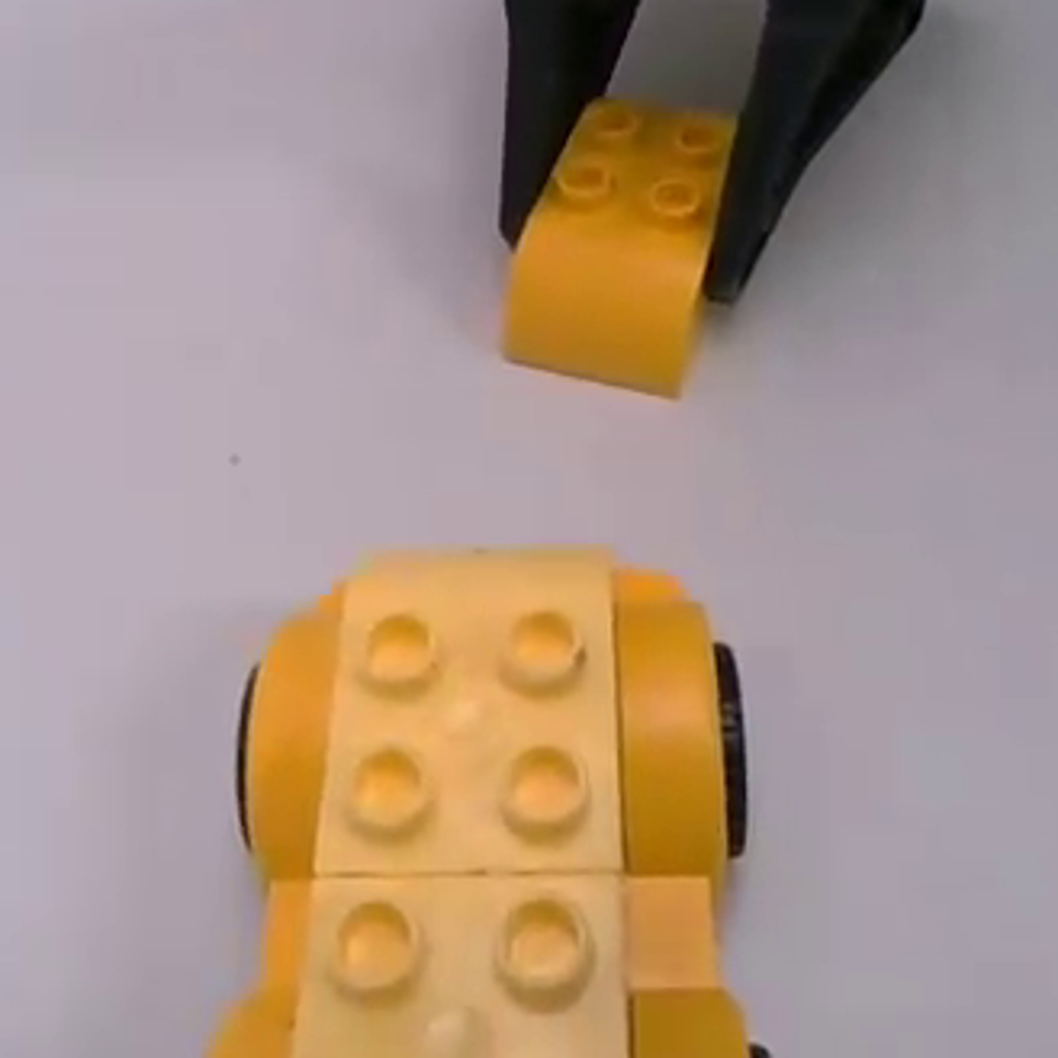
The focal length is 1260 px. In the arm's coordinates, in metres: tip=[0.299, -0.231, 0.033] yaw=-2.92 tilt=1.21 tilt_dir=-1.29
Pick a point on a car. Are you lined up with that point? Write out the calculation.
Car: at (467, 731)
Going straight down, the gripper lands at: (569, 996)
Gap right in the picture ≈ -0.009 m
Gap up in the picture ≈ 0.028 m
Picture right, in the arm's axes = (cos(yaw), sin(yaw)) = (cos(-2.92), sin(-2.92)) = (-0.976, -0.220)
Picture up, in the arm's axes = (-sin(yaw), cos(yaw)) = (0.220, -0.976)
Move = gap right * picture right + gap up * picture up = -0.009 * (-0.976, -0.220) + 0.028 * (0.220, -0.976) = (0.015, -0.025) m
Target = tip + move = (0.299, -0.231) + (0.015, -0.025) = (0.314, -0.256) m
Length of the move = sqrt(0.015^2 + (-0.025)^2) = 0.029 m
Lined up (within 0.02 m)? 0.029 >= 0.02, so no
